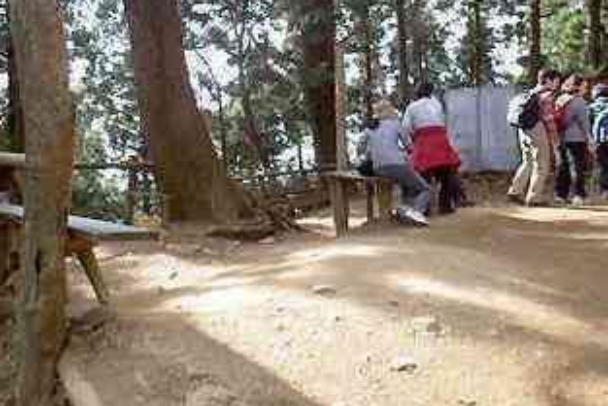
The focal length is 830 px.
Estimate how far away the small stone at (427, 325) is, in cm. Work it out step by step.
Edges: (411, 323), (442, 326)
Real size ≈ 16.2 cm
Size in pixels = sqrt((442 - 411)^2 + (326 - 323)^2) = 31 px
Depth = focal length * real size / size in pixels = 830 * 16.2 / 31 = 433.7 cm
